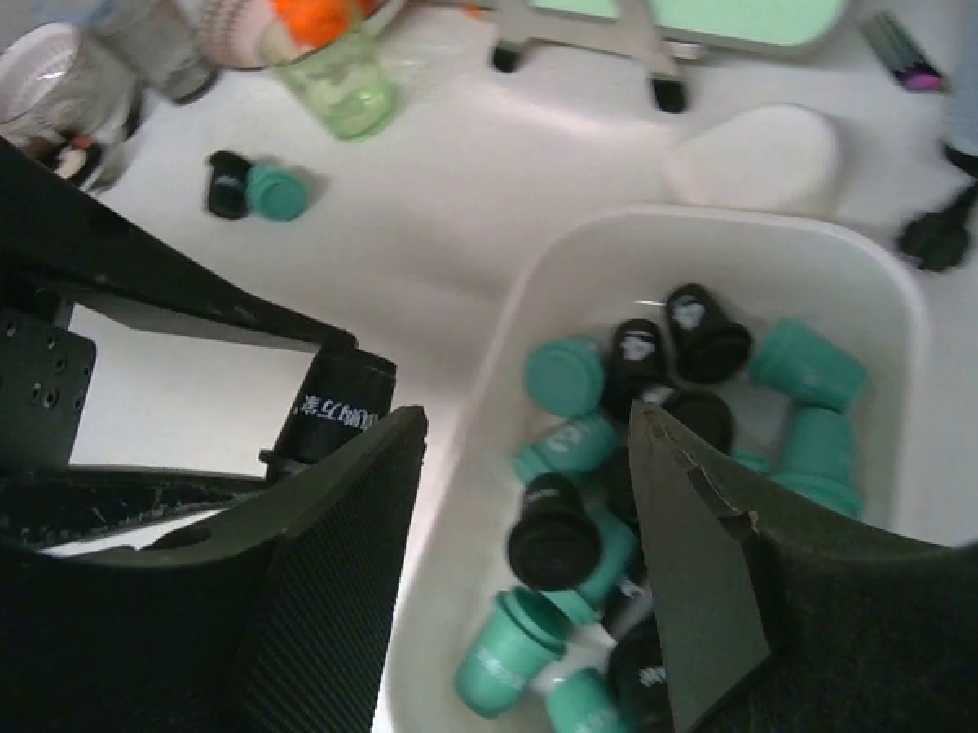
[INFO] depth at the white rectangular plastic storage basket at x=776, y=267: 27.9 centimetres
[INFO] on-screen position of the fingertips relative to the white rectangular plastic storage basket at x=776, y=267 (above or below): Below
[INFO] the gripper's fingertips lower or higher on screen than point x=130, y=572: Higher
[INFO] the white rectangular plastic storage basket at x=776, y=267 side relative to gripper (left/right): Right
